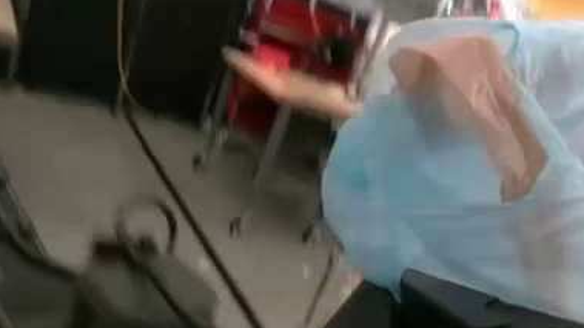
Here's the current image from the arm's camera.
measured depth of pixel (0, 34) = 2172 mm.
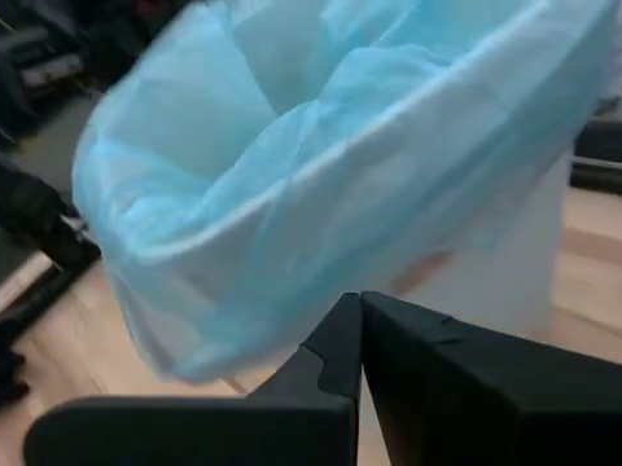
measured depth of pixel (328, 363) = 68 mm.
